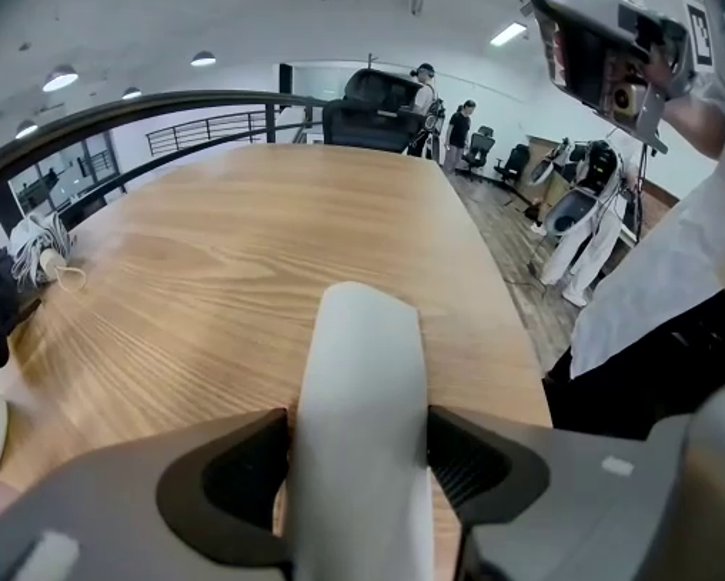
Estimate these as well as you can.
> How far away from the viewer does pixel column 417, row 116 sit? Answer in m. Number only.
0.879
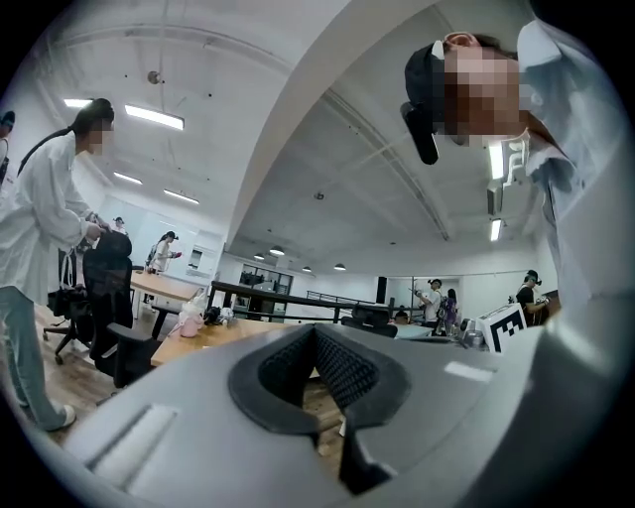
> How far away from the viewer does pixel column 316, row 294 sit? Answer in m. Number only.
6.577
